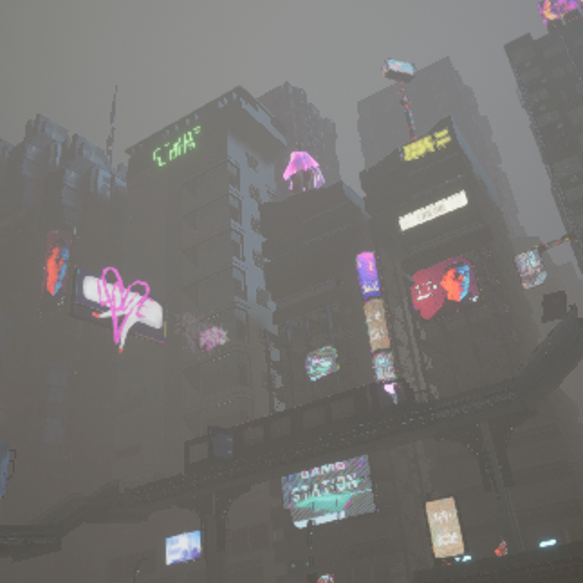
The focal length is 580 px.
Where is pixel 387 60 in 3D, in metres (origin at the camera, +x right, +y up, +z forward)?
(11.87, 28.23, 68.13)

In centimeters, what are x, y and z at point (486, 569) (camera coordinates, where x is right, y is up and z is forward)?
(1248, -1752, 3587)

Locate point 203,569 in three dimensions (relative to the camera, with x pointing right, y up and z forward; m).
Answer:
(-9.03, -30.06, 66.40)

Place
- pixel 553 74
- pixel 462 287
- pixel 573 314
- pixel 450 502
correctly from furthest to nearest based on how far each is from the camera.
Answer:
pixel 553 74 > pixel 462 287 > pixel 450 502 > pixel 573 314

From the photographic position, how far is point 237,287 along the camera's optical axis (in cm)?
7926

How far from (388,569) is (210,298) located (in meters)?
42.8

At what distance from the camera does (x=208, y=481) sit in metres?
51.6

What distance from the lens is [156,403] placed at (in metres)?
79.0

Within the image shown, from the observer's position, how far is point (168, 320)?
272 feet

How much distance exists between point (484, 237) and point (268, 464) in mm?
28528

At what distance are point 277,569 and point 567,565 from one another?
3598cm

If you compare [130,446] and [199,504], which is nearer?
[199,504]

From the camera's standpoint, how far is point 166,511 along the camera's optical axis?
71980mm

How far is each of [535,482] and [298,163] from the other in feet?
154

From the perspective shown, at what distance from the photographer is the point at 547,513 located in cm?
4469

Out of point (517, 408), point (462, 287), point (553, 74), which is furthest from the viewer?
point (553, 74)

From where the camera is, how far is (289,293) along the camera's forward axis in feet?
221

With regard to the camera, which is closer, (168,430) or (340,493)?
(340,493)

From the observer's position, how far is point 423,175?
60.5 m

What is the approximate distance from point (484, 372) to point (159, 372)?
1789 inches

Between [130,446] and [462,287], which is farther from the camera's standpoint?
[130,446]

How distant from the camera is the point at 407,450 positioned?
57096mm

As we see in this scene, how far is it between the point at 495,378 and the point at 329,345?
16.8 m
